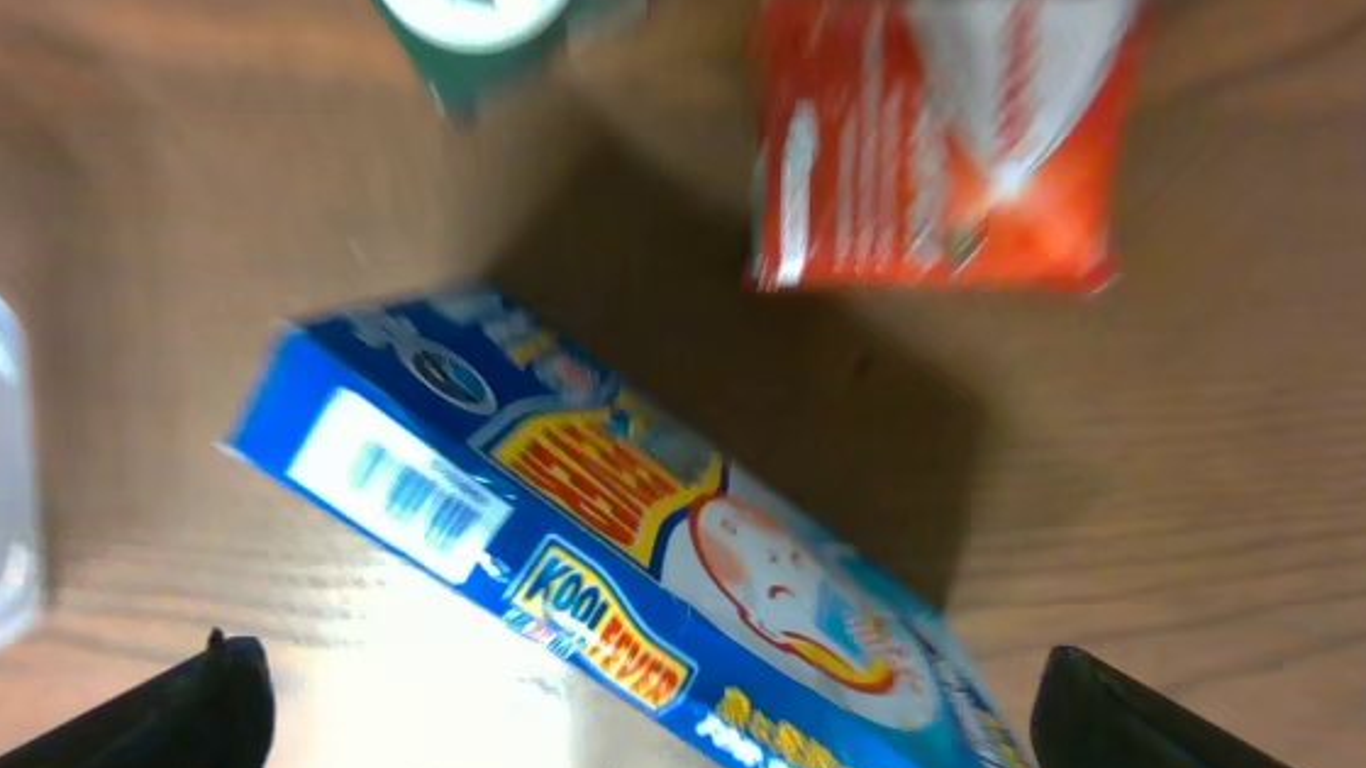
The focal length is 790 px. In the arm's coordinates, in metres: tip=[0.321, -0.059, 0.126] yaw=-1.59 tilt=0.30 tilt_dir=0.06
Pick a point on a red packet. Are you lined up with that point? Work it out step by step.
Red packet: pixel (947, 88)
Going straight down, the gripper lands at: (657, 593)
Offset right in the image: about 0.064 m
Offset up in the image: about 0.097 m
Image right, in the arm's axes = (cos(yaw), sin(yaw)) = (cos(-1.59), sin(-1.59)) = (-0.019, -1.000)
Image up, in the arm's axes = (-sin(yaw), cos(yaw)) = (1.000, -0.019)
Move = offset right * image right + offset up * image up = 0.064 * (-0.019, -1.000) + 0.097 * (1.000, -0.019) = (0.096, -0.066) m
Target = tip + move = (0.321, -0.059) + (0.096, -0.066) = (0.417, -0.125) m
Distance to move = sqrt(0.096^2 + (-0.066)^2) = 0.116 m
Lined up (within 0.02 m)? 0.116 >= 0.02, so no
